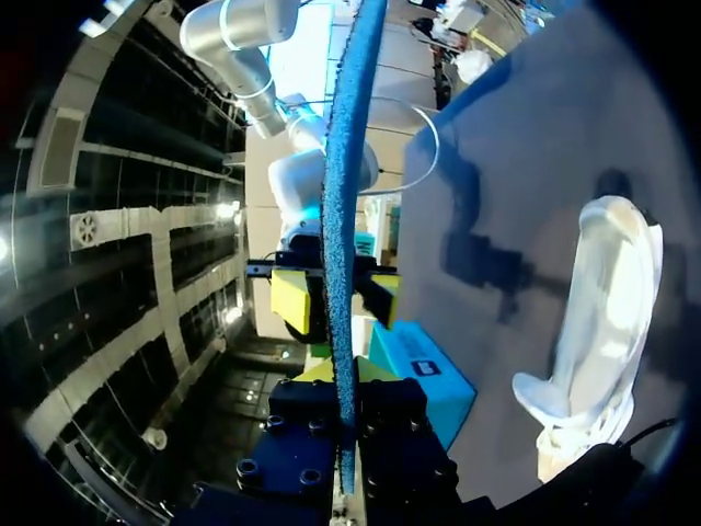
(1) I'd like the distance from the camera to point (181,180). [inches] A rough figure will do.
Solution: roughly 207 in
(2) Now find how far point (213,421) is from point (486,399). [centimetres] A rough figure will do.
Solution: roughly 836 cm
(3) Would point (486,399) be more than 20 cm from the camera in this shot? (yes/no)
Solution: yes
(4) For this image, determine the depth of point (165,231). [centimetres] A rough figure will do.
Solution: roughly 501 cm
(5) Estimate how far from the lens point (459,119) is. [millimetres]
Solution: roughly 431 mm
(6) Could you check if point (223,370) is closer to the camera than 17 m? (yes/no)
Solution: yes
